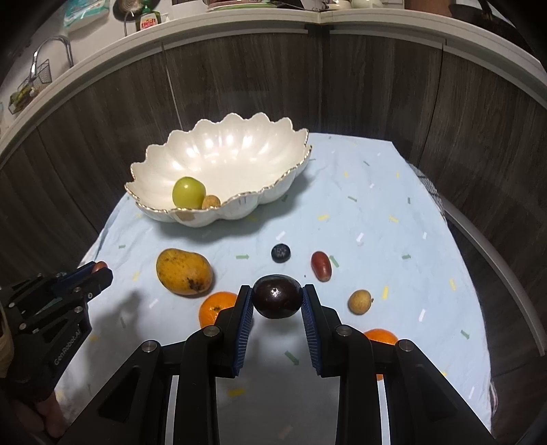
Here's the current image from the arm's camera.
Can you tell if the scalloped white bowl at [239, 151] is closer to the camera than the spot at pixel [352, 249]?

No.

How much distance separates the camera from the dark purple plum at [278, 296]? [centimeters]

10.5

Find a green fruit. Give the pixel, then the depth in centimeters.

[189, 192], 24.9 centimetres

